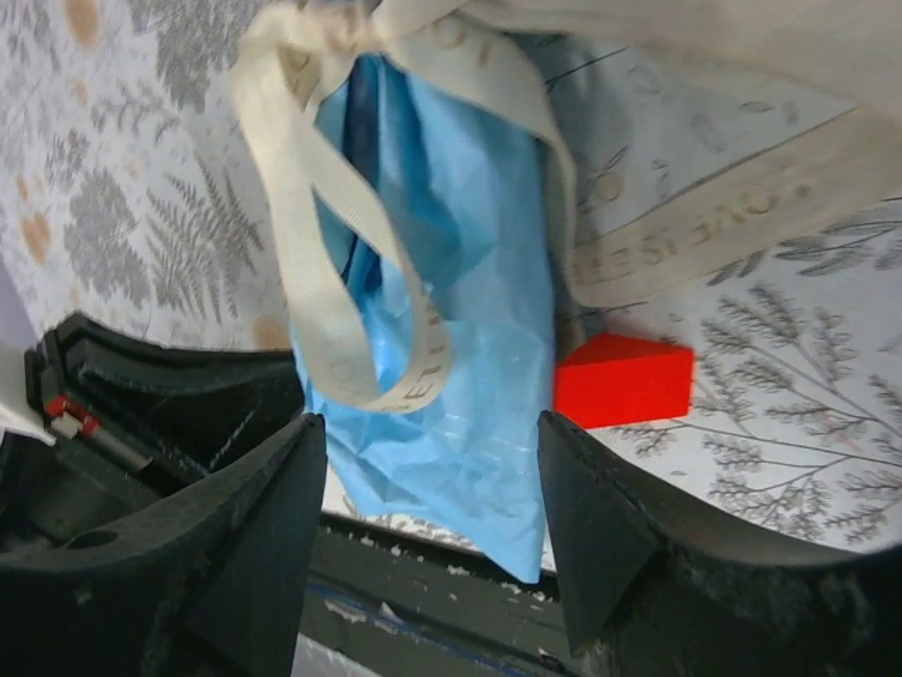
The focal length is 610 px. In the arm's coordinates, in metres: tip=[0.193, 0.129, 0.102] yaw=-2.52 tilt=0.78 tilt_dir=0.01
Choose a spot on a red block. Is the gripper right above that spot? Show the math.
Red block: pixel (625, 377)
Spot straight below the gripper: (534, 350)
Gap right in the picture ~ 0.016 m
Gap up in the picture ~ -0.017 m
Picture right, in the arm's axes = (cos(yaw), sin(yaw)) = (cos(-2.52), sin(-2.52)) = (-0.813, -0.582)
Picture up, in the arm's axes = (-sin(yaw), cos(yaw)) = (0.582, -0.813)
Move = gap right * picture right + gap up * picture up = 0.016 * (-0.813, -0.582) + (-0.017) * (0.582, -0.813) = (-0.023, 0.005) m
New position = tip + move = (0.193, 0.129) + (-0.023, 0.005) = (0.170, 0.134) m
Distance to move = sqrt((-0.023)**2 + 0.005**2) = 0.024 m
Lined up (within 0.02 m)? 0.024 >= 0.02, so no
